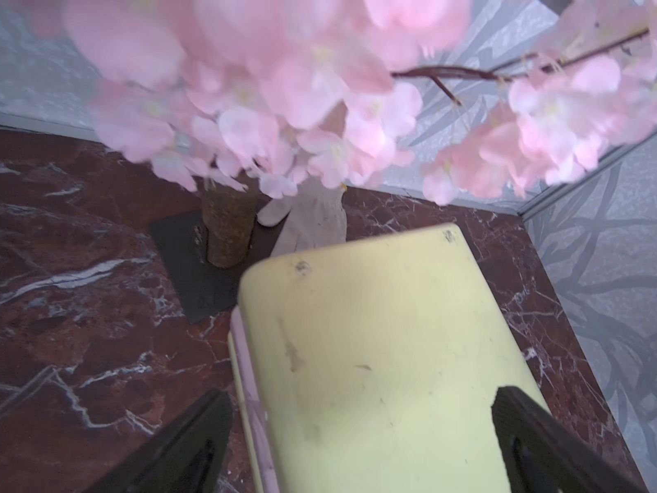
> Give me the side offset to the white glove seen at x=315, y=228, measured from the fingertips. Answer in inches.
left: 3.0
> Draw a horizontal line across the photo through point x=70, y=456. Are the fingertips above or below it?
above
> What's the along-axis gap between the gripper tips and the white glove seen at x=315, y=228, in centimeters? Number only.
36.2
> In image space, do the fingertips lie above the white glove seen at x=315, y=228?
no
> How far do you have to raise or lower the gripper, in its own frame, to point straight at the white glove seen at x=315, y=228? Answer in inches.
down: 3.8
